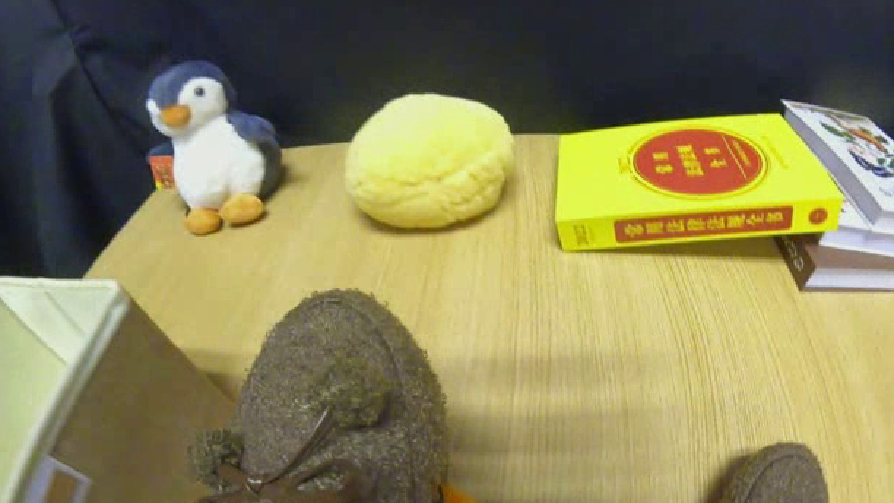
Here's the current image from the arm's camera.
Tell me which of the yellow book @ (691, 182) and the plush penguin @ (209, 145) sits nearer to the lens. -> The yellow book.
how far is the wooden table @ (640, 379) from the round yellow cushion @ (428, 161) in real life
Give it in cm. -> 27.9 cm.
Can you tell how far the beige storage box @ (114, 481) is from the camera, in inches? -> 8.0 in.
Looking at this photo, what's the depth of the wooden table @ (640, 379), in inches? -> 12.8 in.
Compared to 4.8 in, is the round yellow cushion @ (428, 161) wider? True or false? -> True.
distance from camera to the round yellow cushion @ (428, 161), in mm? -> 420 mm.
